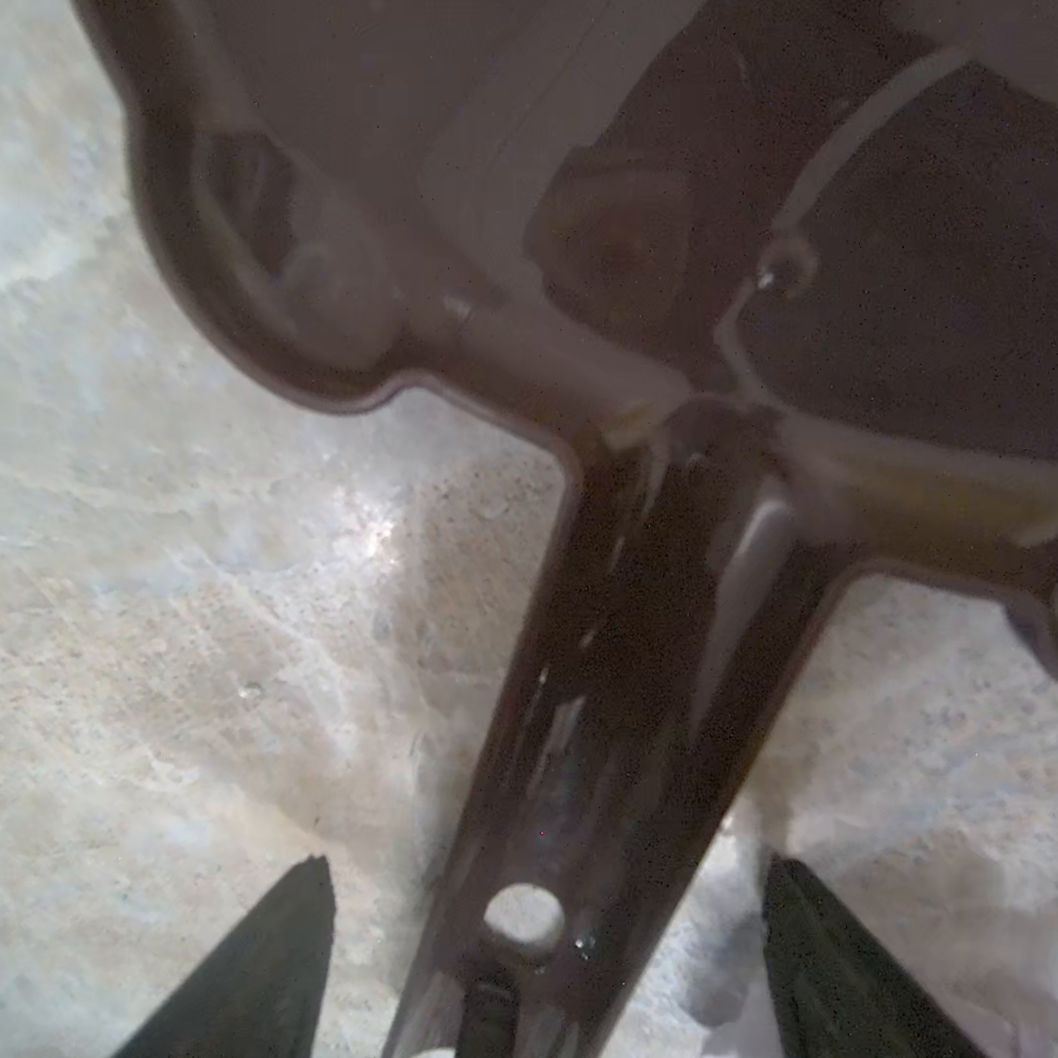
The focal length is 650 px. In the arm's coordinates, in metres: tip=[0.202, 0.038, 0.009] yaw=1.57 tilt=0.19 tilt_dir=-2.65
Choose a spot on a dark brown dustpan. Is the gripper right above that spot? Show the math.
Dark brown dustpan: at (576, 163)
Where the gripper would land: (543, 894)
Gap right in the image ~ 0.003 m
Gap up in the image ~ 0.090 m
Image right, in the arm's axes = (cos(yaw), sin(yaw)) = (cos(1.57), sin(1.57)) = (0.001, 1.000)
Image up, in the arm's axes = (-sin(yaw), cos(yaw)) = (-1.000, 0.001)
Move = gap right * image right + gap up * image up = 0.003 * (0.001, 1.000) + 0.090 * (-1.000, 0.001) = (-0.090, 0.003) m
Target = tip + move = (0.202, 0.038) + (-0.090, 0.003) = (0.112, 0.041) m
Length of the move = sqrt((-0.090)**2 + 0.003**2) = 0.090 m
Lined up (within 0.02 m)? 0.090 >= 0.02, so no
